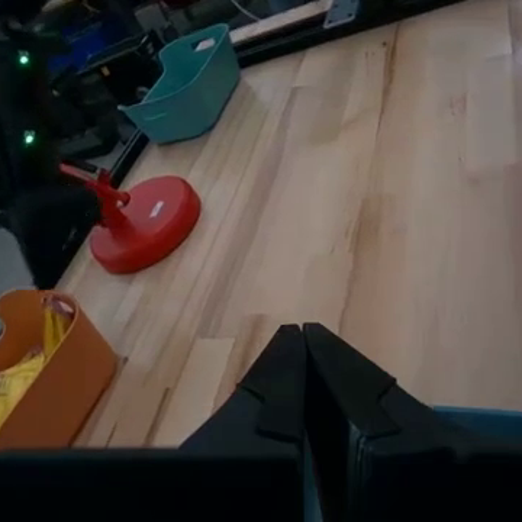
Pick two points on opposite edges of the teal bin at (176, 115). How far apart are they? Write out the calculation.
Real size ≈ 20.7 cm
Opposite edges: (149, 138), (228, 31)
Apparent size = √((228 − 149)² + (138 − 31)²) = 133 px
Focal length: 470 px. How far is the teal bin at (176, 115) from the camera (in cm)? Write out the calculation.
Distance = focal length × real size / apparent size = 470 × 20.7 / 133 = 73.2 cm
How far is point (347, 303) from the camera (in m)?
0.389
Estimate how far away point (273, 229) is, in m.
0.489
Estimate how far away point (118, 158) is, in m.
0.745
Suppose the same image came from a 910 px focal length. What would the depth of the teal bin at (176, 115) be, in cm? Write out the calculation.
Distance = focal length × real size / apparent size = 910 × 20.7 / 133 = 141.6 cm
